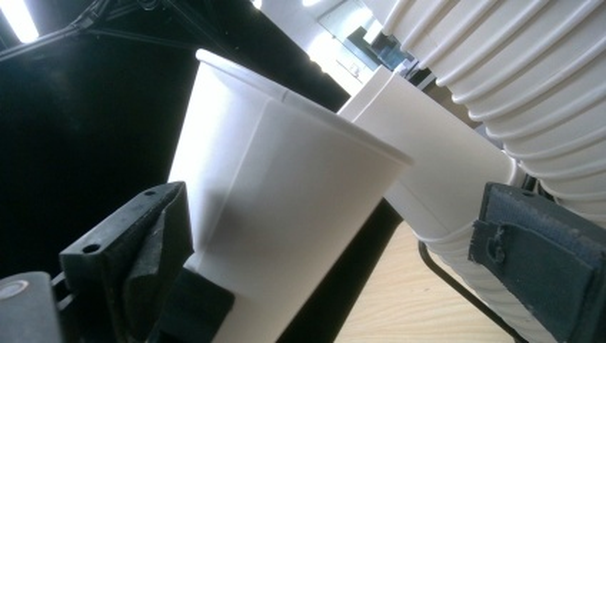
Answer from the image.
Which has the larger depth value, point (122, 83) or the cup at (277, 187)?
Point (122, 83).
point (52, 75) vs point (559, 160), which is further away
Point (52, 75).
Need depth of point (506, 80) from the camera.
Approx. 13.5 cm.
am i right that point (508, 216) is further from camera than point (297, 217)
No.
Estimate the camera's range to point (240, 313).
Approx. 11.1 cm.
